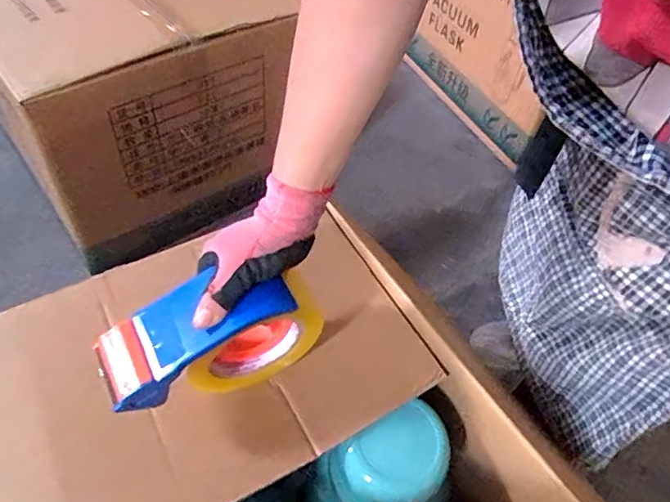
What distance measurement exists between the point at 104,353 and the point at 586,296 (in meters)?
0.419

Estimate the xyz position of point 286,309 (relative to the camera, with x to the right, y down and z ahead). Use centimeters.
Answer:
(-3.7, 4.4, 40.6)

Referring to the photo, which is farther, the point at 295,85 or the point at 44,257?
the point at 44,257

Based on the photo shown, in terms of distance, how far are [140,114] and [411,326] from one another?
558 millimetres

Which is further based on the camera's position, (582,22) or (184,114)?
(184,114)

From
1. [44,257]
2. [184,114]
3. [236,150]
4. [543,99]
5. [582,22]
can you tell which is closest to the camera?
[582,22]

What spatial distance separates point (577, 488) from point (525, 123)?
95.9cm

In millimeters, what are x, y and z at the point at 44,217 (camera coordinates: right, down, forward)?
(-665, -77, 1187)

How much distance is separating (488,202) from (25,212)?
1052mm

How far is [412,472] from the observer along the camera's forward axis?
1.526 feet

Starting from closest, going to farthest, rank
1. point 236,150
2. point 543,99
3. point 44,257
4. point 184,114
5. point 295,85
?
point 543,99
point 295,85
point 184,114
point 236,150
point 44,257

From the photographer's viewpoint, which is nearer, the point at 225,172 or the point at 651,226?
the point at 651,226

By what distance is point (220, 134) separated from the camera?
0.970 meters

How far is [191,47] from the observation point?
2.653 feet

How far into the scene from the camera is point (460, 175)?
4.041ft

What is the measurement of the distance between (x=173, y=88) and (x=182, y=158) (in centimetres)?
14.3

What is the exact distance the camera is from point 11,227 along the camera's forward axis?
1.142m

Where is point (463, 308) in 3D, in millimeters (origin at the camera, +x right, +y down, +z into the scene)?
(256, 113, 1064)

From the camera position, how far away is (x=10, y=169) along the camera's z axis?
119.8 cm

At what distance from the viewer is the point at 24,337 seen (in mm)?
509

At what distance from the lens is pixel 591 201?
0.446 m

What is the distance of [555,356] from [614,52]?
426 millimetres

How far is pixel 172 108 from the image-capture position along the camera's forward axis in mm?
855
